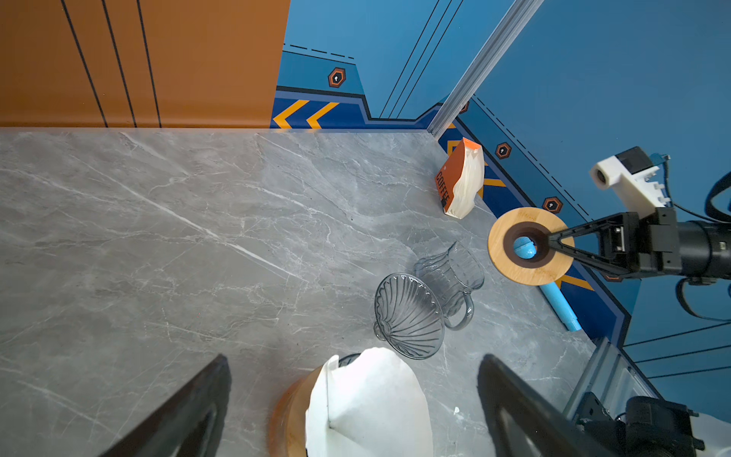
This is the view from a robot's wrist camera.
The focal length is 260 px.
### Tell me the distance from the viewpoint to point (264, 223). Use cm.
~42.8 centimeters.

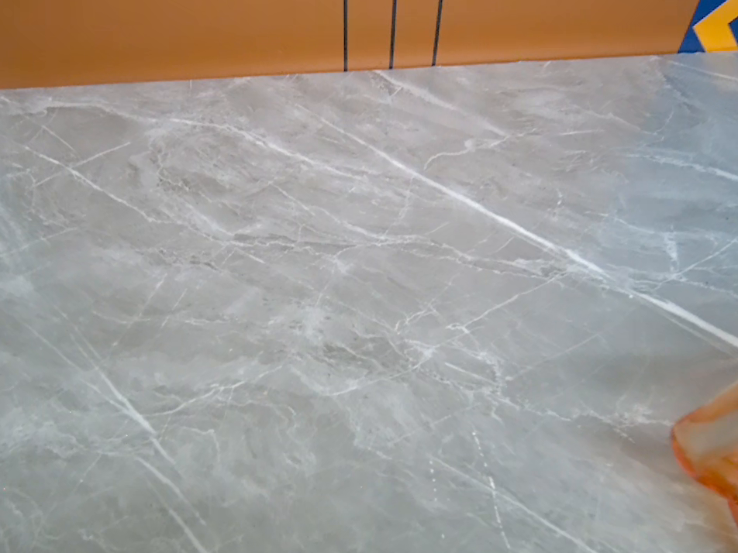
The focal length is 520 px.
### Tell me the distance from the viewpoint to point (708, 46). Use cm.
~46.8 centimeters.

